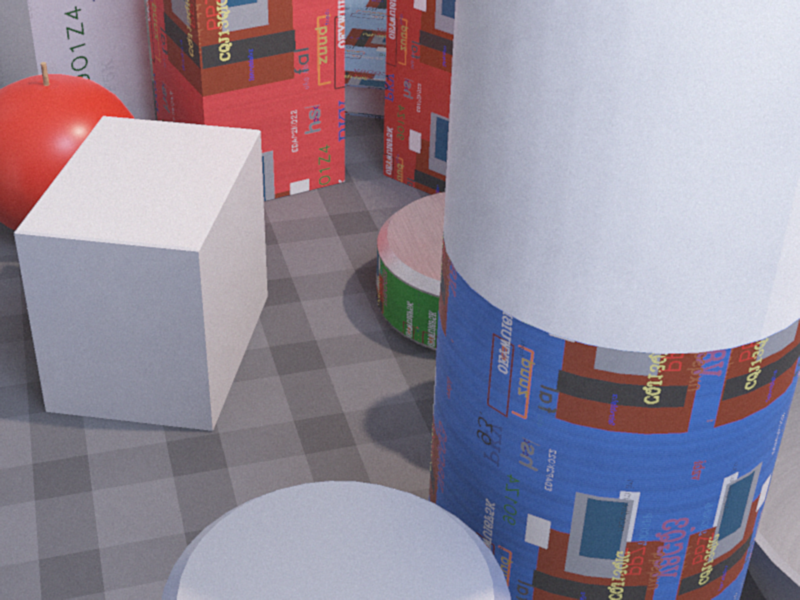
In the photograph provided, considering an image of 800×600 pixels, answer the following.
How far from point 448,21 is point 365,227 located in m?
0.103

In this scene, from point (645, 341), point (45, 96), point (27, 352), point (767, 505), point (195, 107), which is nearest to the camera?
point (645, 341)

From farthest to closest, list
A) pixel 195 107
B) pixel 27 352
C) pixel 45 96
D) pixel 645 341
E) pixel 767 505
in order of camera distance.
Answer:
pixel 195 107 > pixel 45 96 > pixel 27 352 > pixel 767 505 > pixel 645 341

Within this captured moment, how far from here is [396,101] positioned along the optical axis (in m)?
0.601

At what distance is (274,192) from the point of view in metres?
0.605

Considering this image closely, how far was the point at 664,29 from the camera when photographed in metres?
0.216

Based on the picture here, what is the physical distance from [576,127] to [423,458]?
24.3 centimetres

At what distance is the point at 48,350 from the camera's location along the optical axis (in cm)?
45.3

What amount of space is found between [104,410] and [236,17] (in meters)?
0.188

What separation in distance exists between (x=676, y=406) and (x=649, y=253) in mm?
40

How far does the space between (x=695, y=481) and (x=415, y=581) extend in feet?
0.222

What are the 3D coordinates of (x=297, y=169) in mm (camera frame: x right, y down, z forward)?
(-50, -64, 605)

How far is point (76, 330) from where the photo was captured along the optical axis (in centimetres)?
44.6

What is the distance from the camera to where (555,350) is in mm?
261

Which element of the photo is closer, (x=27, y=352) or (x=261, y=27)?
(x=27, y=352)

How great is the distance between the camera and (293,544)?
0.269 meters

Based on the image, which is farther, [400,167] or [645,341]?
[400,167]

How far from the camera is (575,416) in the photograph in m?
0.268

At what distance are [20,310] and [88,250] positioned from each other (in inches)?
4.58

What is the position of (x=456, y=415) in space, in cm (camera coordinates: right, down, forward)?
(1.4, 2.8, 29.7)

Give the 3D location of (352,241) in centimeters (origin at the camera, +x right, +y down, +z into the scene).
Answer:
(-2.2, -2.7, 57.8)

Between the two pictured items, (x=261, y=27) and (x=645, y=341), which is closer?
(x=645, y=341)

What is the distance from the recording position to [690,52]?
0.713 feet
